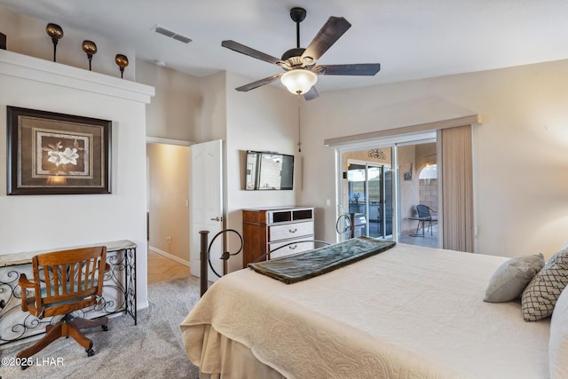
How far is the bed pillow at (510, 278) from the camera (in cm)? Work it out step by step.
Edge pixels: (484, 300), (542, 255)
True size ~ 37.6 cm
Apparent size = sqrt((542 - 484)**2 + (300 - 255)**2) = 73 px
Focal length ~ 280 px
Depth = focal length * true size / apparent size = 280 * 37.6 / 73 = 144.2 cm
